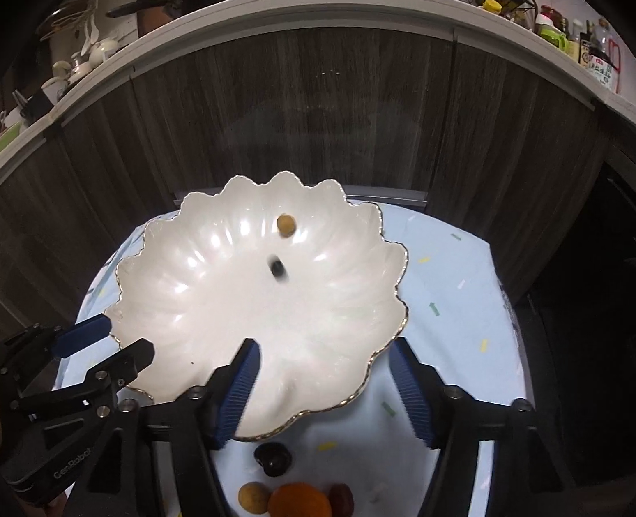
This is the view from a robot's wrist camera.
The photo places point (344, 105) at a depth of 36.7 centimeters.
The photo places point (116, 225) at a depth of 62.9 centimeters.
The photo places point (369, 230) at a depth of 24.2 centimeters.
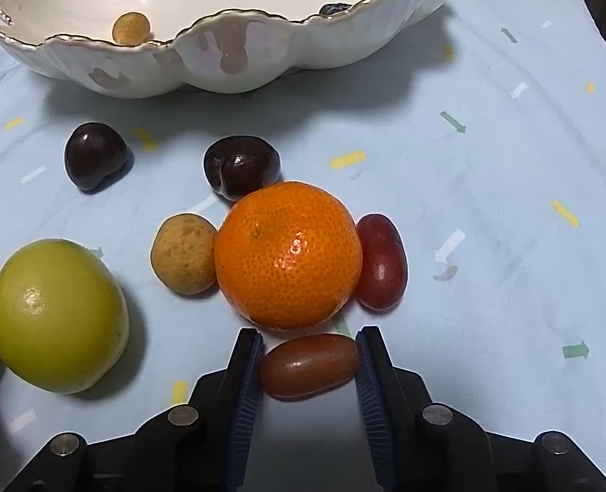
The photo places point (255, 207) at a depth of 11.7 centimeters.
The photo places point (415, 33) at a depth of 21.2 centimeters.
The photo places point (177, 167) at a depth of 16.6 centimeters.
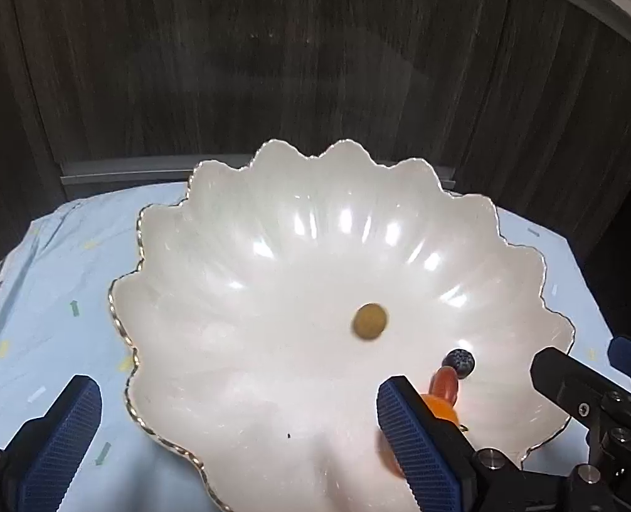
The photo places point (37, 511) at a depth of 5.0 centimeters.
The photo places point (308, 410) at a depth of 21.9 centimeters.
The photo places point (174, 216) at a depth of 23.7 centimeters.
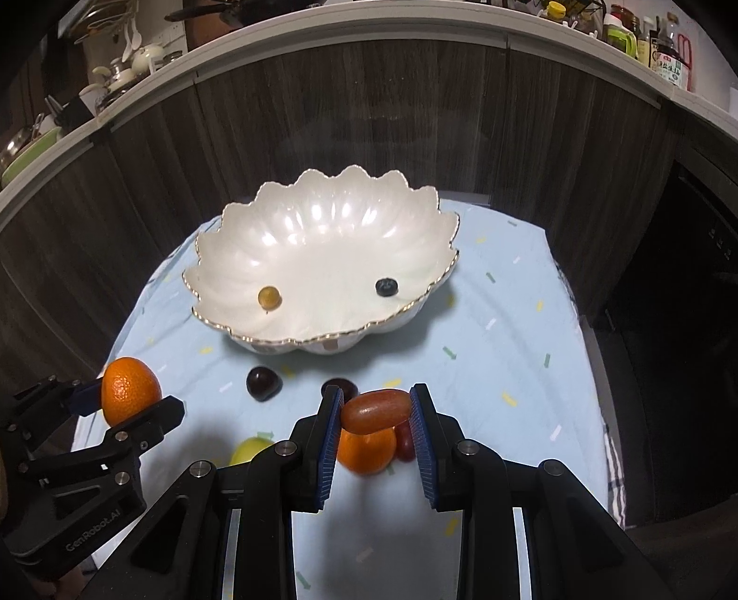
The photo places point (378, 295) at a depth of 29.2 centimeters.
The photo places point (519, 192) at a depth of 50.6 centimeters.
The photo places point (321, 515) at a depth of 16.2 centimeters.
